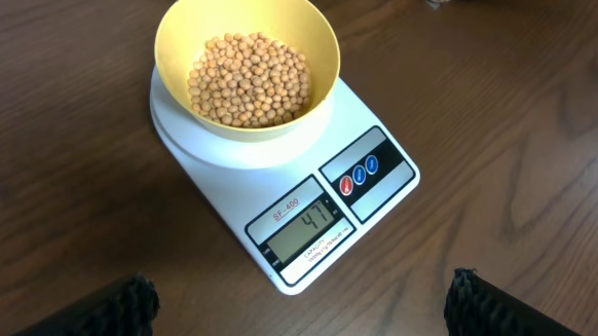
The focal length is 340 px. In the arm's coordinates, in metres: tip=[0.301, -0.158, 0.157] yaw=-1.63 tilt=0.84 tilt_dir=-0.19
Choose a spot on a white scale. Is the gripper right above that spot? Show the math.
White scale: at (230, 186)
Where the gripper would land: (271, 303)
Gap right in the image ≈ -0.035 m
Gap up in the image ≈ 0.081 m
Image right, in the arm's axes = (cos(yaw), sin(yaw)) = (cos(-1.63), sin(-1.63)) = (-0.059, -0.998)
Image up, in the arm's axes = (-sin(yaw), cos(yaw)) = (0.998, -0.059)
Move = gap right × image right + gap up × image up = -0.035 × (-0.059, -0.998) + 0.081 × (0.998, -0.059) = (0.083, 0.030) m
New position = tip + move = (0.301, -0.158) + (0.083, 0.030) = (0.384, -0.128) m
Distance to move = √(0.083² + 0.030²) = 0.088 m
Lined up (within 0.02 m)? 0.088 ≥ 0.02, so no
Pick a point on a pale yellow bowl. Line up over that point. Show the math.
Pale yellow bowl: at (321, 42)
Where the gripper would land: (271, 303)
Gap right in the image ≈ 0.024 m
Gap up in the image ≈ 0.180 m
Image right, in the arm's axes = (cos(yaw), sin(yaw)) = (cos(-1.63), sin(-1.63)) = (-0.059, -0.998)
Image up, in the arm's axes = (-sin(yaw), cos(yaw)) = (0.998, -0.059)
Move = gap right × image right + gap up × image up = 0.024 × (-0.059, -0.998) + 0.180 × (0.998, -0.059) = (0.178, -0.035) m
New position = tip + move = (0.301, -0.158) + (0.178, -0.035) = (0.479, -0.193) m
Distance to move = √(0.178² + (-0.035)²) = 0.181 m
Lined up already (within 0.02 m)? 0.181 ≥ 0.02, so no
